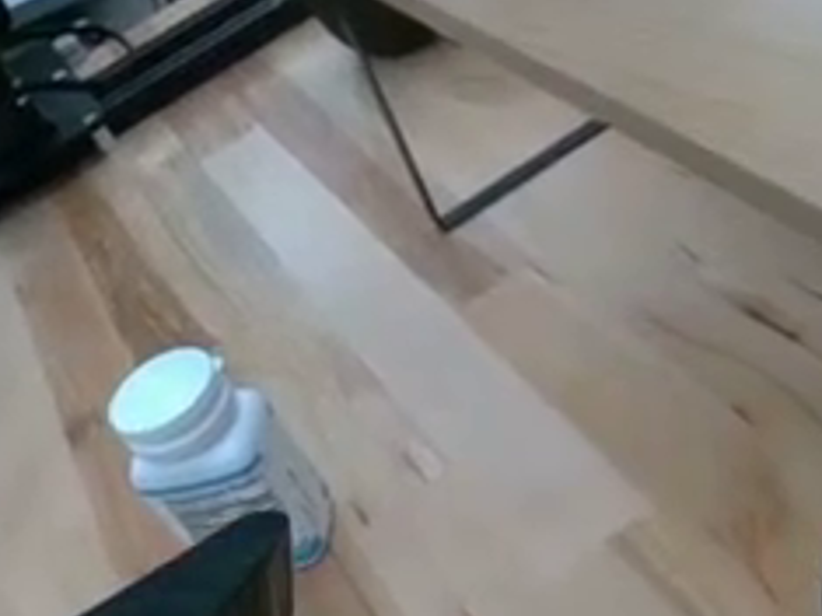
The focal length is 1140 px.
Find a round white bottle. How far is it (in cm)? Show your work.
Location: (218, 463)
Endpoints: (160, 511), (280, 427)
Span in pixels = sqrt((280 - 160)^2 + (511 - 427)^2) = 146 px
Actual span ≈ 4.9 cm
Distance = focal length * actual span / span in pixels = 1140 * 4.9 / 146 = 38.3 cm
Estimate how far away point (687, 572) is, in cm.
35.5
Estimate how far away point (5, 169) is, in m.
0.741
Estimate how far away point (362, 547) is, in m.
0.412
